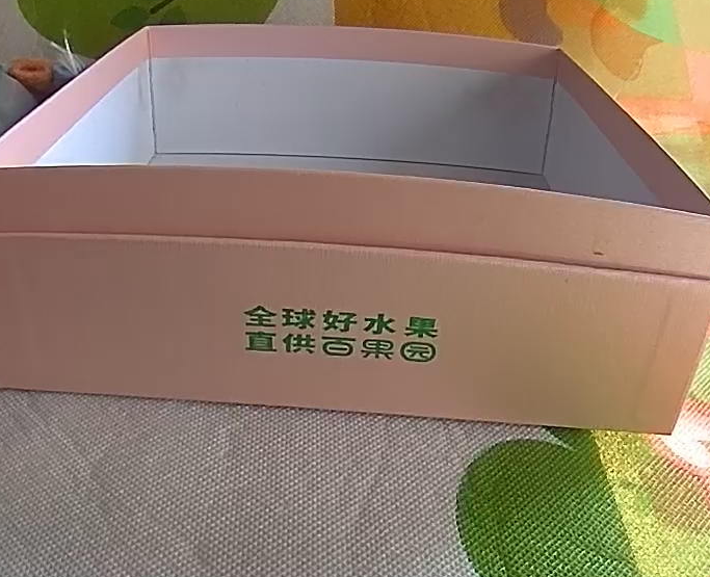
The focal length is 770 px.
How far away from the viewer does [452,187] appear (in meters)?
0.180

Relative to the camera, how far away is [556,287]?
0.617ft

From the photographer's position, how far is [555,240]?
0.184 meters

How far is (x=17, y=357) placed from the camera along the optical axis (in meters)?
0.201

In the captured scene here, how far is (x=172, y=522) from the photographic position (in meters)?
0.170

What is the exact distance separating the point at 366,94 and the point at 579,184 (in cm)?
10.7

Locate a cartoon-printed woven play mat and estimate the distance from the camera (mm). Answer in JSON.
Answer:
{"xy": [200, 518], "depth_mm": 171}

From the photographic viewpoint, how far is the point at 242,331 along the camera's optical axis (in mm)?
196

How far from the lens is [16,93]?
0.282 meters

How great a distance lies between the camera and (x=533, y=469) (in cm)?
19.6

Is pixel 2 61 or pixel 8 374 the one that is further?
pixel 2 61

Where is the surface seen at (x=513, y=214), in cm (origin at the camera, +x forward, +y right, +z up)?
(18.1, 3.7, 1.8)

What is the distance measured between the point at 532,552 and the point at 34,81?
0.856 feet

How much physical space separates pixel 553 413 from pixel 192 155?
0.225 metres

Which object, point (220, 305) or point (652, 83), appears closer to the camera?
point (220, 305)

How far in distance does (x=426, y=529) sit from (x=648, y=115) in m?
0.311

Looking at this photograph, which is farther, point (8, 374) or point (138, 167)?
point (8, 374)

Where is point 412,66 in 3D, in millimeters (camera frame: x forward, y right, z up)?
(351, 28, 104)
